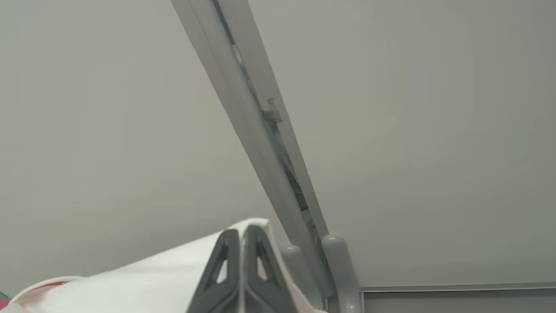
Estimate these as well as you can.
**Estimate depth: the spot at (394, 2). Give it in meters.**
0.341 meters

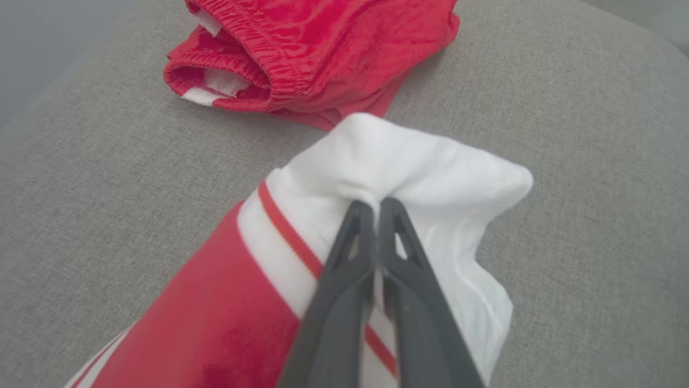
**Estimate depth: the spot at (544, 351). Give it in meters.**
0.196 meters

